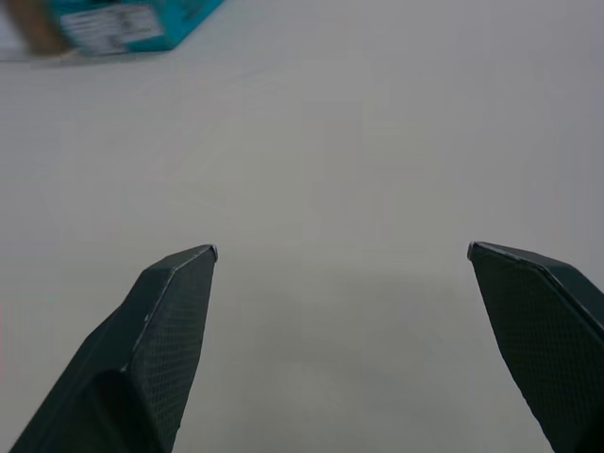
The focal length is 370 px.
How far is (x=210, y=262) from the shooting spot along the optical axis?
0.097 m

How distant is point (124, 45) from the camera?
17.56 inches

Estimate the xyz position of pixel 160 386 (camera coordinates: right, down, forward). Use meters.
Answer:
(-0.024, 0.028, 0.064)

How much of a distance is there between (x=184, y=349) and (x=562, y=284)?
74mm

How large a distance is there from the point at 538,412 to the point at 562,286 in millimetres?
26

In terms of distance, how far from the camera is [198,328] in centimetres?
8.5

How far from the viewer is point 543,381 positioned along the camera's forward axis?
0.070m

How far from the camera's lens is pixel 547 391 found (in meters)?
0.069

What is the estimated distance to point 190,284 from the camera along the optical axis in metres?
0.080

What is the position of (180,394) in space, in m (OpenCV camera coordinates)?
(-0.023, 0.033, 0.072)

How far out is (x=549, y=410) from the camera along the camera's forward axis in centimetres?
6.8

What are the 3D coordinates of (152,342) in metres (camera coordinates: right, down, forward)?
(-0.025, 0.020, 0.062)

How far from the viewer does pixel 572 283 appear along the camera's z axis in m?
0.067

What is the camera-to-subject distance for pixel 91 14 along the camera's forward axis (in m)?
0.427

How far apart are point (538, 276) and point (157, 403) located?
0.245ft

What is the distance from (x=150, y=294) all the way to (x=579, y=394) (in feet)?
0.251
